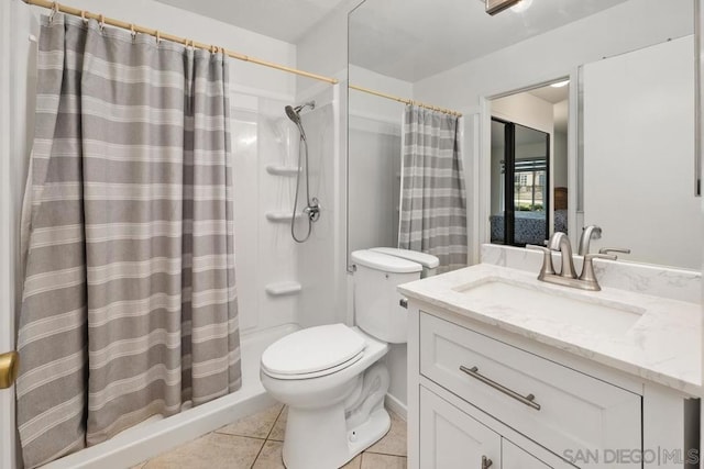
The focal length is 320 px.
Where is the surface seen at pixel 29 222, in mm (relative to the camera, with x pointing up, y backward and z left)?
(48, -1253, 1275)

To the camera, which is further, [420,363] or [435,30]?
[435,30]

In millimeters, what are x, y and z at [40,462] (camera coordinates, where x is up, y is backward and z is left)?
(-907, -1258, 1236)

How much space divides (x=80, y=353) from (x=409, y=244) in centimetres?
158

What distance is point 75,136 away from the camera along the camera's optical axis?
1.32 metres

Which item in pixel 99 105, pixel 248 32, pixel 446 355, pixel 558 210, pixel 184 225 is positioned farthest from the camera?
pixel 248 32

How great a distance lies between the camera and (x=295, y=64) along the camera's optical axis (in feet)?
7.95

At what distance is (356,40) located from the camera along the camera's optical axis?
1857mm

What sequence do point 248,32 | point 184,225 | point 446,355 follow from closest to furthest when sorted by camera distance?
point 446,355 < point 184,225 < point 248,32

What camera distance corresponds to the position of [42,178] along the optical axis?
1236 mm

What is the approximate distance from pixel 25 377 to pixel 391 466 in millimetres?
1516

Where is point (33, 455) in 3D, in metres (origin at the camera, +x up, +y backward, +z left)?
(-0.87, -1.24, 1.25)

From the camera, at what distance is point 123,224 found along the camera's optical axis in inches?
57.9

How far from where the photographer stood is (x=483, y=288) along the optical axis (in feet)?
3.75

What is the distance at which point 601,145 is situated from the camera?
1.03 m

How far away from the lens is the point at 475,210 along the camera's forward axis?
1.40 m

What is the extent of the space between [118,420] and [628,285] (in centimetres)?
212

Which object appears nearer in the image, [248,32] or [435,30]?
[435,30]

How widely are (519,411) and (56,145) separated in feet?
6.15

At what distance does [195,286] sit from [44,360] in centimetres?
60

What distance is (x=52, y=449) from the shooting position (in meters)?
1.28

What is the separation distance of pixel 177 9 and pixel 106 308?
1793 millimetres

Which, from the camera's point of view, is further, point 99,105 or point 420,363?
point 99,105
